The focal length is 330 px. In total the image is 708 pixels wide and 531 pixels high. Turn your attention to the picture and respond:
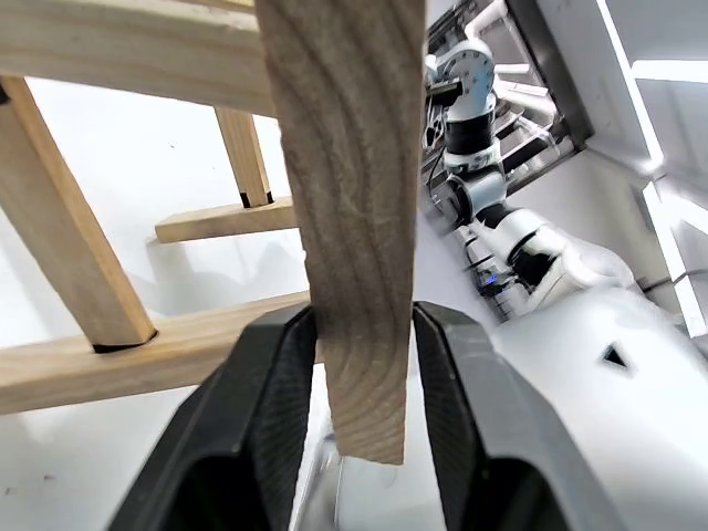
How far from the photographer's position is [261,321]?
81mm

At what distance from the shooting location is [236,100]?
0.082m

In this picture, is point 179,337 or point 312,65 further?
point 179,337

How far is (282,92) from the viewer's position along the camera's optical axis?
6.5 centimetres

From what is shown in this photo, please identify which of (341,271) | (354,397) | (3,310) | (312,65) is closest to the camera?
(312,65)

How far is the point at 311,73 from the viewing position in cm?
6.4

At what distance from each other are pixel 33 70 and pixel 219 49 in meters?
0.045

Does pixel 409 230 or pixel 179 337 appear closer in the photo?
pixel 409 230

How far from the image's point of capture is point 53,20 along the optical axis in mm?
70

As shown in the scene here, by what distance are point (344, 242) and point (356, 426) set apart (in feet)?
0.241

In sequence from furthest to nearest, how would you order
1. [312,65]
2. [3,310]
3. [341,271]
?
[3,310]
[341,271]
[312,65]

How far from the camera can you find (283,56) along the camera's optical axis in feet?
0.205

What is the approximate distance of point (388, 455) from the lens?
0.131m

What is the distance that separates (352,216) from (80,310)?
10.7 centimetres

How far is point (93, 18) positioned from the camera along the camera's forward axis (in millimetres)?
71

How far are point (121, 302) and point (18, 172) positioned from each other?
0.152 ft

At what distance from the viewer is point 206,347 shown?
119mm

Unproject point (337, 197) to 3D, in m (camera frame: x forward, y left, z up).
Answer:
(0.076, 0.005, 0.021)

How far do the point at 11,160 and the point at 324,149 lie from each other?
3.61 inches

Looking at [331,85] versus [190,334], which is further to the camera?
[190,334]

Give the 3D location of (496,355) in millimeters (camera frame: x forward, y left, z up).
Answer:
(66, -27, -13)

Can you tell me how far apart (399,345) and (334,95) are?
6.5 cm

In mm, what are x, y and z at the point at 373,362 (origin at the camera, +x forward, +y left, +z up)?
(104, -4, -23)
